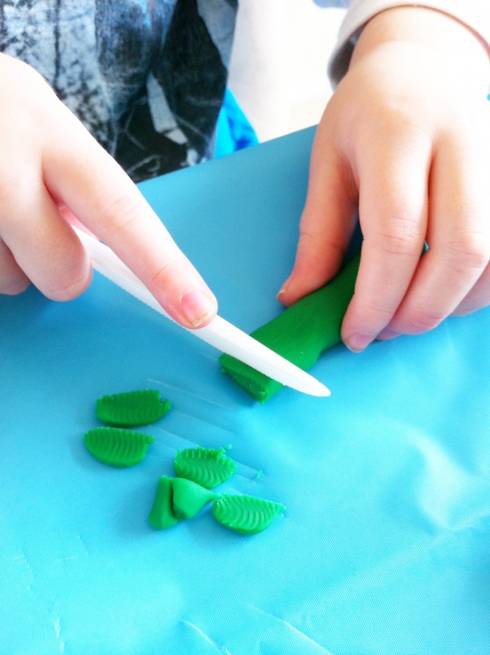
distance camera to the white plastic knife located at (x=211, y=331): 26.6 centimeters
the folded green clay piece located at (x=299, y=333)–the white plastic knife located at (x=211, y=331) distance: 3.1 centimeters
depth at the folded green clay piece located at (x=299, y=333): 28.1 centimeters
